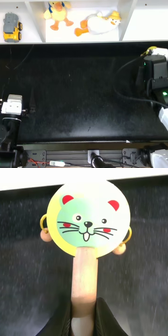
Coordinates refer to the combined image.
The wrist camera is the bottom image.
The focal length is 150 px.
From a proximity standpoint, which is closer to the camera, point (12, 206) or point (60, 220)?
point (60, 220)

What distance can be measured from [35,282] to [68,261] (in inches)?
2.18

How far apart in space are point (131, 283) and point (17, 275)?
0.167 meters

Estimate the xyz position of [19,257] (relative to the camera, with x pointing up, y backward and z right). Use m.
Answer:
(-0.008, -0.224, -0.095)

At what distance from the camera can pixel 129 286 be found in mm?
226

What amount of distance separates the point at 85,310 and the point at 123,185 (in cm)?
25.3

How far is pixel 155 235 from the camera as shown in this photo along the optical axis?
0.830 ft

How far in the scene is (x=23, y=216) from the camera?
0.242 metres

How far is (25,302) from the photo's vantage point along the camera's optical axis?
207mm

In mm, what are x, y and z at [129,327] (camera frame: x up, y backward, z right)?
(-105, -210, 62)

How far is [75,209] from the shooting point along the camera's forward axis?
0.302ft

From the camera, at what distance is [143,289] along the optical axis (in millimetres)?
227

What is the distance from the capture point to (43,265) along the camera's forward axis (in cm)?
22.4

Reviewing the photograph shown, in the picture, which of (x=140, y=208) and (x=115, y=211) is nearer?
(x=115, y=211)

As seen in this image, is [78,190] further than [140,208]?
No

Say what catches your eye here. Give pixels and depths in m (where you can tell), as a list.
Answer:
- bead (45, 236)
- cat-faced rattle drum (89, 216): 0.092 m

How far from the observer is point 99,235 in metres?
0.092

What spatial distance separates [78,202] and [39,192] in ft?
0.626
